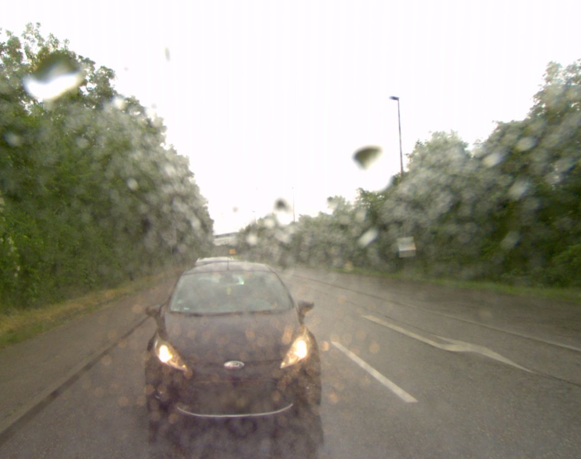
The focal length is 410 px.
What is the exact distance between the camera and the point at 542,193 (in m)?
16.2

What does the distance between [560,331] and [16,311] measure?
477 inches

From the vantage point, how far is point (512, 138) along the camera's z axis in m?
21.0

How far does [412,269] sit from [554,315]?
13775 mm

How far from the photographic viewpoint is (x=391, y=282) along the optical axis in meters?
21.7

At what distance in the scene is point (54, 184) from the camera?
50.9 feet

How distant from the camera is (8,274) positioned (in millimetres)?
8773

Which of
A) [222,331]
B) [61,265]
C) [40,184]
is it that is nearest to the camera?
[222,331]

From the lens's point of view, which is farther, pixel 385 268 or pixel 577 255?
pixel 385 268

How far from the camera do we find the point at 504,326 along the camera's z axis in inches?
364

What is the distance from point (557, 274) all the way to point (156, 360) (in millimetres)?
15393

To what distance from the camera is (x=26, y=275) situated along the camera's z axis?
10177 millimetres

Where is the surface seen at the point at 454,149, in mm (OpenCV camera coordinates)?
(7119, -3526, 20801)

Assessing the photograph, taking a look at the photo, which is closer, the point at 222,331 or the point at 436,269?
the point at 222,331

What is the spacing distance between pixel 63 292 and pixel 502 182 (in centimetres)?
1641

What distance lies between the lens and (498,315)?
428 inches

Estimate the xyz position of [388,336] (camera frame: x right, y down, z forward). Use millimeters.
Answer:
(1766, 2080, 8215)

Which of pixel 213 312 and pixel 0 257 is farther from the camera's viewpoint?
pixel 0 257

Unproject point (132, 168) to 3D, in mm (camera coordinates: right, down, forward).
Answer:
(-8240, -3138, 20439)

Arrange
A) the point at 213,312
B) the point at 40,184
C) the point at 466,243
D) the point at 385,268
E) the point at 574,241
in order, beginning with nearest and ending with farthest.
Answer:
the point at 213,312, the point at 40,184, the point at 574,241, the point at 466,243, the point at 385,268

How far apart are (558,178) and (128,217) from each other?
61.5 feet

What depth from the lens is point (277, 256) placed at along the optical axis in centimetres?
7620

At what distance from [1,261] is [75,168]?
8586 millimetres
